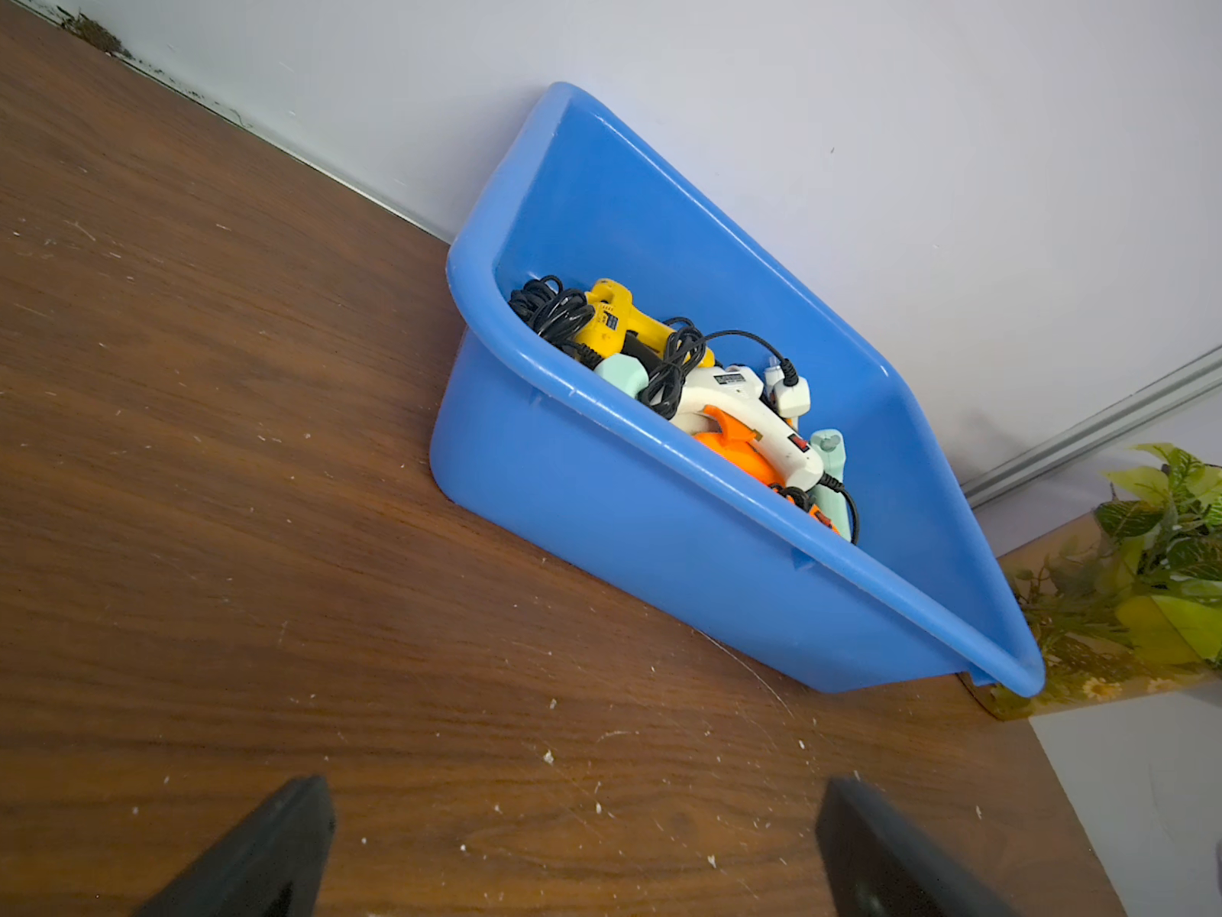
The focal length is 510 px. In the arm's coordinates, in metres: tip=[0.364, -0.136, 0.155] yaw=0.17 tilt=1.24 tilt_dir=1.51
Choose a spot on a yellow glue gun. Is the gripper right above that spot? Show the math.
Yellow glue gun: at (617, 316)
Spot straight below the gripper: (351, 871)
Offset right in the image ~ 0.087 m
Offset up in the image ~ 0.307 m
Image right, in the arm's axes = (cos(yaw), sin(yaw)) = (cos(0.17), sin(0.17)) = (0.986, 0.169)
Image up, in the arm's axes = (-sin(yaw), cos(yaw)) = (-0.169, 0.986)
Move = offset right * image right + offset up * image up = 0.087 * (0.986, 0.169) + 0.307 * (-0.169, 0.986) = (0.034, 0.317) m
Goal = tip + move = (0.364, -0.136) + (0.034, 0.317) = (0.398, 0.181) m
Length of the move = sqrt(0.034**2 + 0.317**2) = 0.319 m
Lined up (within 0.02 m)? 0.319 >= 0.02, so no
